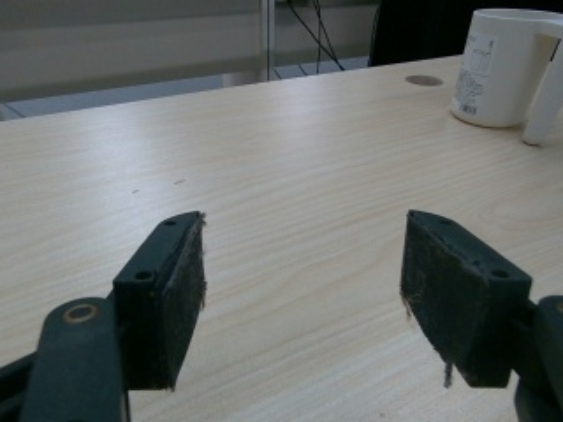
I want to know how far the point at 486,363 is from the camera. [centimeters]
about 7.4 centimeters
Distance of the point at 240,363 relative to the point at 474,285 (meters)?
about 0.120 meters
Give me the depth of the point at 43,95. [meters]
about 1.283 meters
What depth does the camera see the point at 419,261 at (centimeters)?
about 9.5 centimeters
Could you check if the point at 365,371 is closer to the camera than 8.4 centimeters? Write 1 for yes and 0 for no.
0
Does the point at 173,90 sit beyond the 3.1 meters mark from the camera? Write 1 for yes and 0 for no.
0
